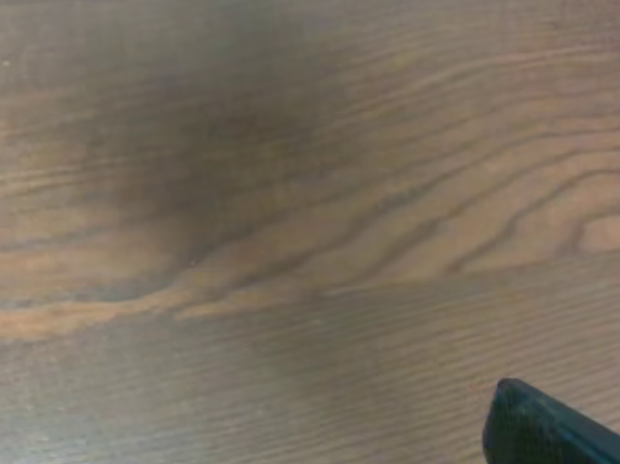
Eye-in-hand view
Depth reading at pixel x=35, y=137?
a) 0.53 m
b) 1.66 m
c) 0.93 m
d) 0.30 m
Answer:
d)
Estimate the distance between the camera and pixel x=613, y=333.
a) 0.64 m
b) 0.35 m
c) 0.19 m
d) 1.19 m
Answer:
b)
how far pixel x=613, y=333 from pixel x=35, y=137
a) 0.32 m
b) 0.23 m
Answer:
a)
What's the distance to pixel x=121, y=119 from the camera position?
a) 0.64 m
b) 0.31 m
Answer:
b)
Camera-to-pixel x=310, y=134 range?
a) 0.16 m
b) 0.33 m
Answer:
b)
Find the distance between pixel x=483, y=165 and the camera.
a) 0.75 m
b) 0.36 m
Answer:
b)
From the camera's point of view, is pixel x=595, y=75 or pixel x=167, y=232 farther away?
a) pixel x=167, y=232
b) pixel x=595, y=75
Answer:
b)
What distance separates pixel x=595, y=75 from pixel x=121, y=119?
a) 0.58 m
b) 0.29 m
Answer:
b)
